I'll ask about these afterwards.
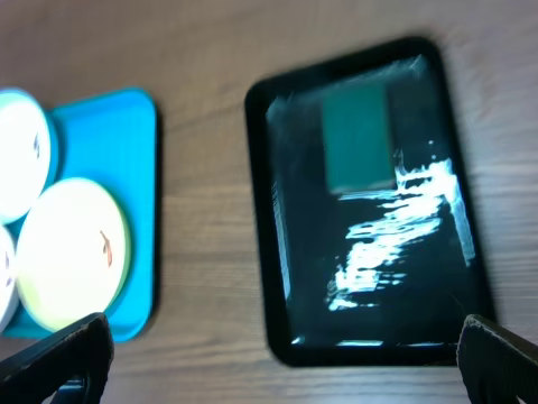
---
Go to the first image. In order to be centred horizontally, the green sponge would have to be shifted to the left.
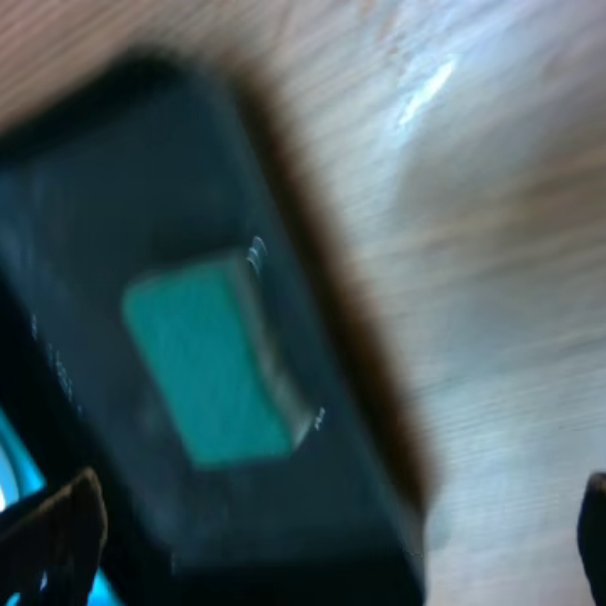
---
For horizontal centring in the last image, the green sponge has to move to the right.
